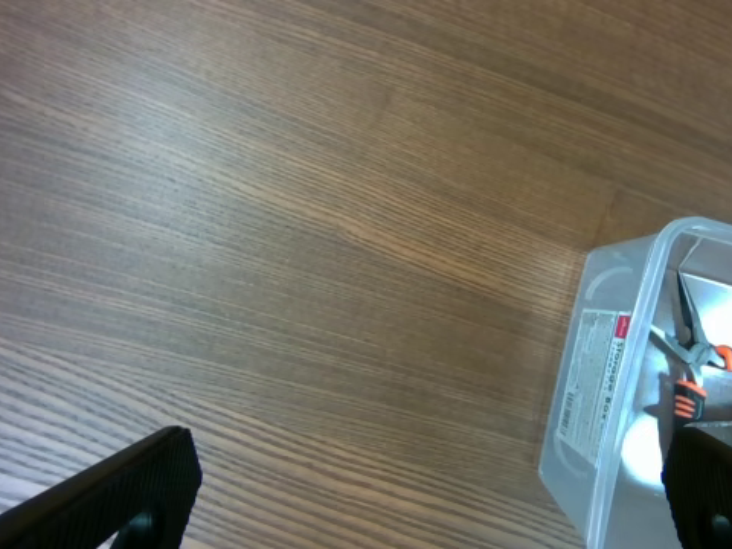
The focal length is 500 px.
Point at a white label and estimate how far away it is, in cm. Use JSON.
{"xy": [603, 330], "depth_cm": 27.5}
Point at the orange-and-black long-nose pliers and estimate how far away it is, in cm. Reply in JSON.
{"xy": [697, 351], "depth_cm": 33.4}
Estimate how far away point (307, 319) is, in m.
0.30
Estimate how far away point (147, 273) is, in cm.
28.9
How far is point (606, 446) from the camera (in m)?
0.24
